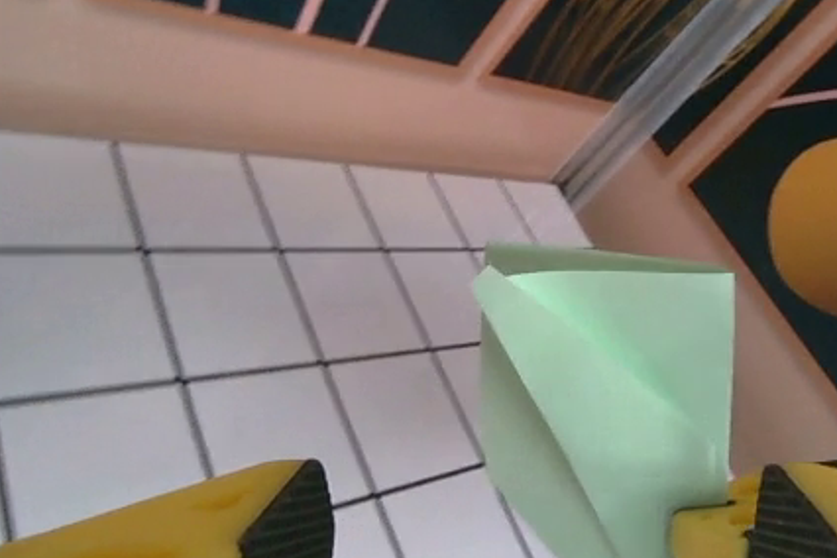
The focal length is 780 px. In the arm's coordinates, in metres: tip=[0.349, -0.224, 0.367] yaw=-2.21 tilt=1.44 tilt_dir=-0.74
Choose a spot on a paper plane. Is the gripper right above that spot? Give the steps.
Paper plane: pixel (606, 405)
Spot straight below the gripper: below the image
Gap right in the image ≈ 0.091 m
Gap up in the image ≈ 0.120 m
Image right, in the arm's axes = (cos(yaw), sin(yaw)) = (cos(-2.21), sin(-2.21)) = (-0.597, -0.803)
Image up, in the arm's axes = (-sin(yaw), cos(yaw)) = (0.803, -0.597)
Move = gap right × image right + gap up × image up = 0.091 × (-0.597, -0.803) + 0.120 × (0.803, -0.597) = (0.042, -0.145) m
Goal = tip + move = (0.349, -0.224) + (0.042, -0.145) = (0.391, -0.369) m
Distance to move = √(0.042² + (-0.145)²) = 0.151 m
Lined up (within 0.02 m)? 0.151 ≥ 0.02, so no
